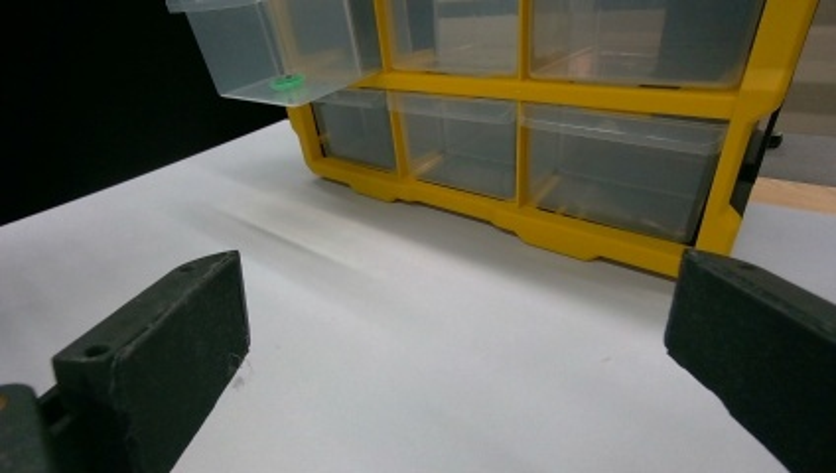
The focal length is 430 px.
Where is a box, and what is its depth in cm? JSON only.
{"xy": [622, 166], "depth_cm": 27.1}
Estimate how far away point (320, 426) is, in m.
0.216
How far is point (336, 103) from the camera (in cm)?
39.7
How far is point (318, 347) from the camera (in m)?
0.263
